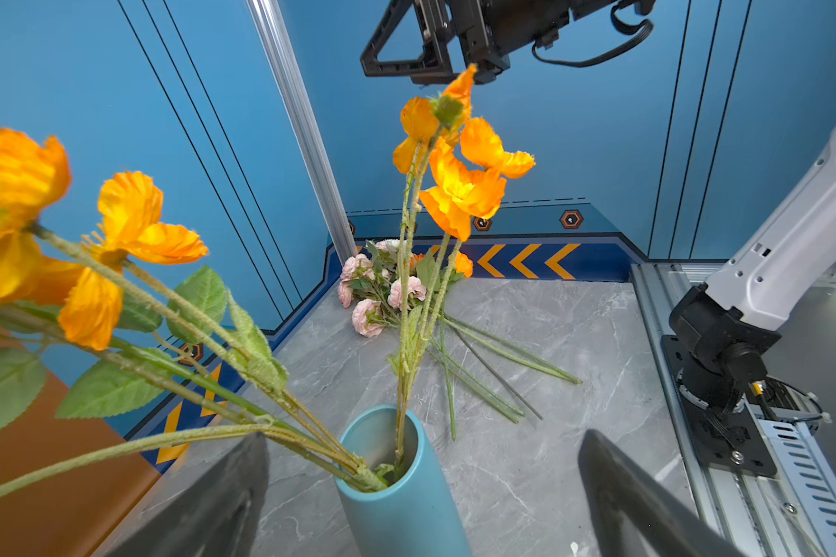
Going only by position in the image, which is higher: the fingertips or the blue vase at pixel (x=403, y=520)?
the fingertips

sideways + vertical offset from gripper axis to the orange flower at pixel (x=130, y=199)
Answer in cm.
left 13.5, then up 4.7

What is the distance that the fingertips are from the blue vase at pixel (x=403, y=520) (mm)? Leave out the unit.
172

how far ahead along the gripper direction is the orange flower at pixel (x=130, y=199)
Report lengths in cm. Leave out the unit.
8.7

